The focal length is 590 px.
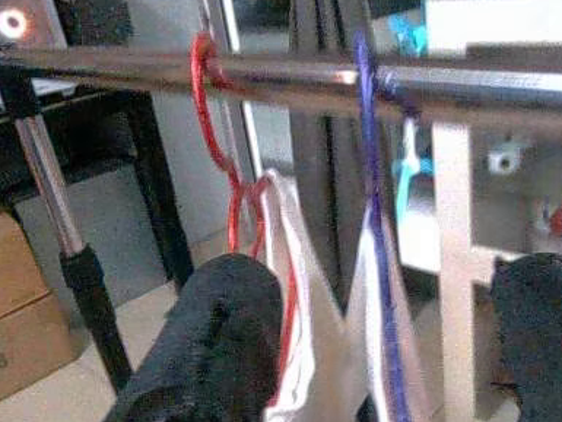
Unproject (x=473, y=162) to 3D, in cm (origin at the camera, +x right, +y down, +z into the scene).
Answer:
(29.1, -7.3, 86.7)

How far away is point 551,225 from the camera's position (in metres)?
0.929

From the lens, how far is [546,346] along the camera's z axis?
0.252 ft

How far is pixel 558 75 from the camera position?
0.145m

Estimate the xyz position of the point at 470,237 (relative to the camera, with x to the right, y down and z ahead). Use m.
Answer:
(0.299, 0.042, 0.903)

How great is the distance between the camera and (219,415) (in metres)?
0.067

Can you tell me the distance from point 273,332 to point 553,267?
0.145 feet

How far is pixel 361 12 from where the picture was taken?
121.6 centimetres

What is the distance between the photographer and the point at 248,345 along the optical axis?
7.9 centimetres

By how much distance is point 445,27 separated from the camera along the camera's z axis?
791 mm

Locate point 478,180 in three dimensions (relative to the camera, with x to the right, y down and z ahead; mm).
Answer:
(303, -47, 883)

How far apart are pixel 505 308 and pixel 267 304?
39mm

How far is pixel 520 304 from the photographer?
0.283 feet

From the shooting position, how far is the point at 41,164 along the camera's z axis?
1.848 feet
